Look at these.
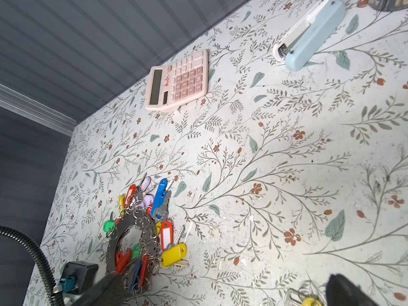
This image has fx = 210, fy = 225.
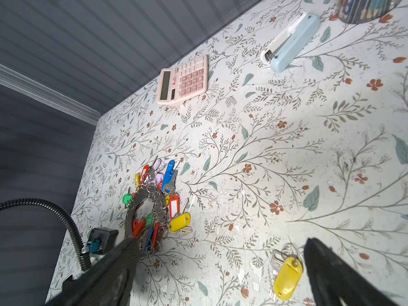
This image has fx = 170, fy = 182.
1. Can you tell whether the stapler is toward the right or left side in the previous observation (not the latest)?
right
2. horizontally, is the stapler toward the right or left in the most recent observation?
right
